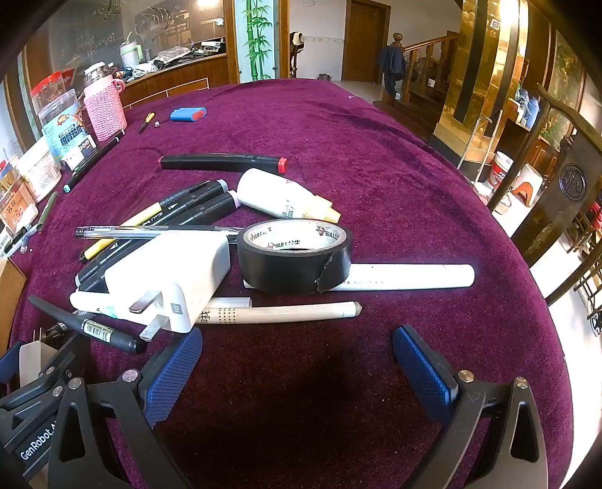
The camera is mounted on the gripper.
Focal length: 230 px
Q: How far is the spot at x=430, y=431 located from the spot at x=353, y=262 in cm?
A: 11.1 centimetres
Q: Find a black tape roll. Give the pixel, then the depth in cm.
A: x=295, y=256, 9.2 centimetres
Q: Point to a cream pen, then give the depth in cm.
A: x=285, y=312, 11.3 centimetres
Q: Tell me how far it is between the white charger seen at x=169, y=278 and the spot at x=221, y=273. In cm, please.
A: 3.4 centimetres
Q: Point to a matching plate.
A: Not in the image
